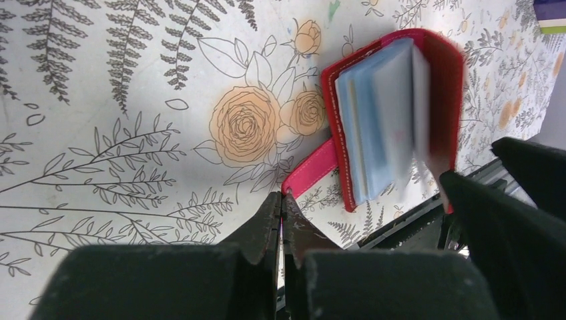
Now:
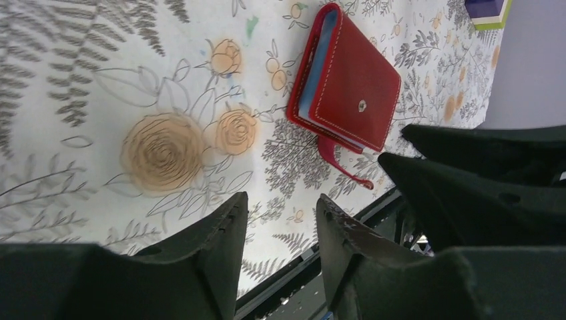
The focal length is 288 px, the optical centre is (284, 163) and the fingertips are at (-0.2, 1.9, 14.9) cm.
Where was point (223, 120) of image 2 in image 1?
[298, 99]
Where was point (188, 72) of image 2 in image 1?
[274, 48]
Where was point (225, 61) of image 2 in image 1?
[307, 41]
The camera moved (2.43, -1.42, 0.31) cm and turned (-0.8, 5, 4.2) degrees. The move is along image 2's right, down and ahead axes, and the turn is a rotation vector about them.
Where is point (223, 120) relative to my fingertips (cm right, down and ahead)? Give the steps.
Match in image 1: (298, 99)
Lens distortion: small
With the camera's turn undone = (298, 99) rotated by (0.8, -5, -4.2) degrees = (268, 95)
Shift in x = 268 - 223 = 45 px
Pixels from centre = 268 - 284 = -16 px
Depth = (focal length × move right - pixels from centre × move ahead) / shift = (288 × 2.43 - (-16) × 0.31) / 45 = (699.84 - (-4.96)) / 45 = 704.8 / 45 = 15.7 cm
Right of the camera = (x - centre x) × depth / focal length = (223 - 284) × 15.7 / 288 = -3.3 cm
Down from the camera = (y - centre y) × depth / focal length = (120 - 163) × 15.7 / 288 = -2.3 cm
From the fingertips = (right, down, depth) - fingertips = (-3.3, -2.3, 15.7) - (-0.2, 1.9, 14.9) = (-3.1, -4.2, 0.8) cm
Between the fingers? no
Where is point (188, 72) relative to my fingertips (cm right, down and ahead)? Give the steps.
Match in image 1: (274, 48)
Lens distortion: small
With the camera's turn undone = (274, 48) rotated by (0.8, -5, -4.2) degrees = (240, 44)
Shift in x = 240 - 188 = 52 px
Pixels from centre = 240 - 284 = -44 px
Depth = (focal length × move right - pixels from centre × move ahead) / shift = (288 × 2.43 - (-44) × 0.31) / 52 = (699.84 - (-13.64)) / 52 = 713.48 / 52 = 13.7 cm
Right of the camera = (x - centre x) × depth / focal length = (188 - 284) × 13.7 / 288 = -4.6 cm
Down from the camera = (y - centre y) × depth / focal length = (72 - 163) × 13.7 / 288 = -4.3 cm
From the fingertips = (right, down, depth) - fingertips = (-4.6, -4.3, 13.7) - (-0.2, 1.9, 14.9) = (-4.4, -6.2, -1.2) cm
Between the fingers? no
